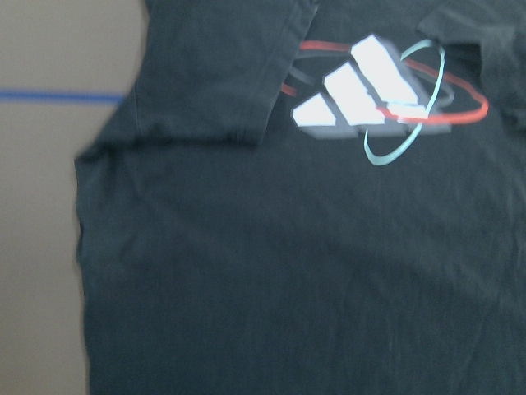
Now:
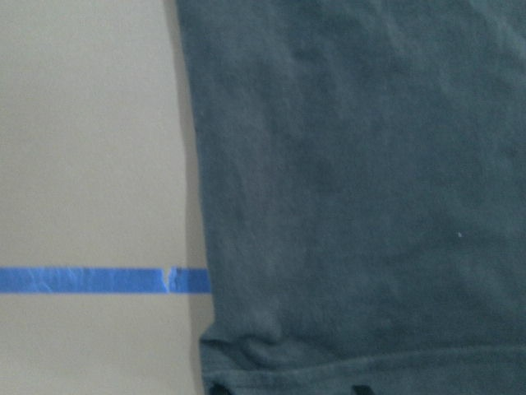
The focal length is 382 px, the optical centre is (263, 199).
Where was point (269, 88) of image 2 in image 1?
out of view
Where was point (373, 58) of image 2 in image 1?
out of view
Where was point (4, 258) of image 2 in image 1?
out of view
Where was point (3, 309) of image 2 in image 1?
out of view
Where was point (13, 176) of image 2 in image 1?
out of view
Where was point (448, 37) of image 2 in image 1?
out of view
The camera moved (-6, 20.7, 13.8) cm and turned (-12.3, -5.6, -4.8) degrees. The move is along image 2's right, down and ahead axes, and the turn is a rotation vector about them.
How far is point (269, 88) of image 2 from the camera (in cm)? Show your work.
Match in image 1: out of view, so can't triangulate
Depth: about 17.8 cm
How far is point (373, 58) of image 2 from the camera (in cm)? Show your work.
Match in image 1: out of view, so can't triangulate
Depth: about 19.0 cm
